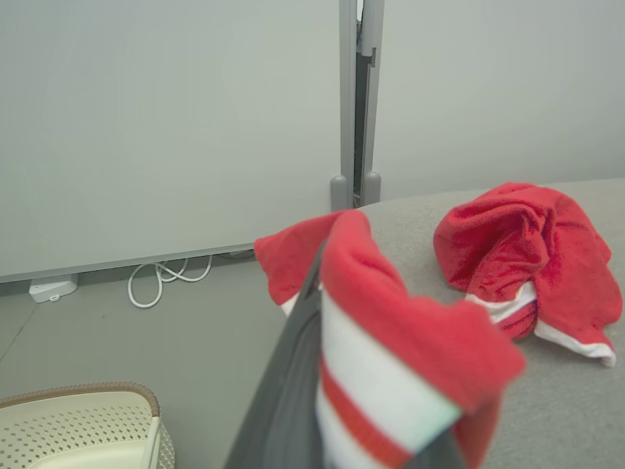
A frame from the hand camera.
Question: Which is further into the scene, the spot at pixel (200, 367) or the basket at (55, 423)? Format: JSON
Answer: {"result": "spot at pixel (200, 367)"}

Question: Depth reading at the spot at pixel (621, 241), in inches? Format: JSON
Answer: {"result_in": 13.0}

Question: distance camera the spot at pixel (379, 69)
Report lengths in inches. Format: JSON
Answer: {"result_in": 23.9}

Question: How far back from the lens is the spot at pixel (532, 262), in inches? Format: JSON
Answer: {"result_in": 8.8}

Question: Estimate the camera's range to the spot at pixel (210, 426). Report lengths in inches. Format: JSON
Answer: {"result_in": 23.0}

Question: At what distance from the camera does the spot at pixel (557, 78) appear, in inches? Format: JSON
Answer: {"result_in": 25.0}

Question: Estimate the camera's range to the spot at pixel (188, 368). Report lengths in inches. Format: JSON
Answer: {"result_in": 26.5}

